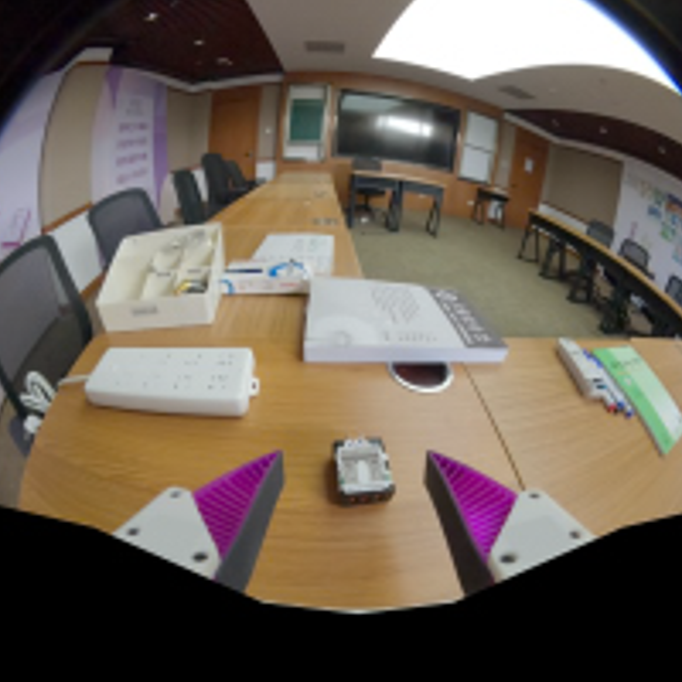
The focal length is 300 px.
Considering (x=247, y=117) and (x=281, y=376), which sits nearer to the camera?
(x=281, y=376)

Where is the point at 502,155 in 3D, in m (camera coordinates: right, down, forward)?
(3.316, -3.928, 4.630)

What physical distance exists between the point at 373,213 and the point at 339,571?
4611 millimetres

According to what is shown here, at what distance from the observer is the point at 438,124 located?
13.936 ft

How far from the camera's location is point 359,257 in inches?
110.67

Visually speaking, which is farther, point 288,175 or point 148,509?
point 288,175

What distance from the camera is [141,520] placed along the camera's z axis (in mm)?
69

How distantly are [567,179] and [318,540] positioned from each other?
7476 mm

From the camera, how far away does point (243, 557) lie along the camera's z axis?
0.075 meters

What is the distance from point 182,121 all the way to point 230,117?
3.087ft

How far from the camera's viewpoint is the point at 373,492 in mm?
214

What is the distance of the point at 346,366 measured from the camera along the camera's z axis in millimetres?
372

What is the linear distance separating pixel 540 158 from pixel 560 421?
739.2 cm

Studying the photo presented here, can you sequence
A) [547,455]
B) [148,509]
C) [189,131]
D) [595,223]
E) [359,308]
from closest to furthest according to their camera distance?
[148,509] → [547,455] → [359,308] → [595,223] → [189,131]

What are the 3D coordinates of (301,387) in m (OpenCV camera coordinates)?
(-0.045, 0.052, 0.337)

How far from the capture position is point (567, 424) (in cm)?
29.4

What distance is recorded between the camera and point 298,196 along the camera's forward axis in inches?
54.47

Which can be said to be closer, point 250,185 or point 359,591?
point 359,591

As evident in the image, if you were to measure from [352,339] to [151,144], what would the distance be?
14.286ft

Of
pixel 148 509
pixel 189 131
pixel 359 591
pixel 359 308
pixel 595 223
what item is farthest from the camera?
pixel 189 131

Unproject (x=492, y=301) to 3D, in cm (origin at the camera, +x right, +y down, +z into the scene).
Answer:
(129.4, -34.1, 231.1)

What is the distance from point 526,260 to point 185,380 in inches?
176.84

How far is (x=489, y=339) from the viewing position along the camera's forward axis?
1.301ft
